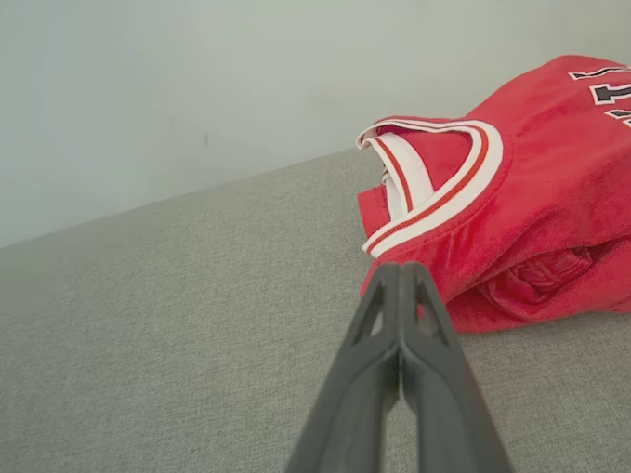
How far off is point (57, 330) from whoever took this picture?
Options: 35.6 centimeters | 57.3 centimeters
35.6 centimeters
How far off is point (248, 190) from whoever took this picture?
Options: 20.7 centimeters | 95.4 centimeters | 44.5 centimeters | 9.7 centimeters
44.5 centimeters
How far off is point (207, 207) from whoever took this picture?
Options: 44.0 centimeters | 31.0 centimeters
44.0 centimeters
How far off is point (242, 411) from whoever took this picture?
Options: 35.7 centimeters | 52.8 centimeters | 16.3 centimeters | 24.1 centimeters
24.1 centimeters
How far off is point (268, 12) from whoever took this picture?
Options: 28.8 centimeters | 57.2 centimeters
57.2 centimeters
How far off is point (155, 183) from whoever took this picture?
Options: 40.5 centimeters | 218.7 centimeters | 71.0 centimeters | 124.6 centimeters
71.0 centimeters
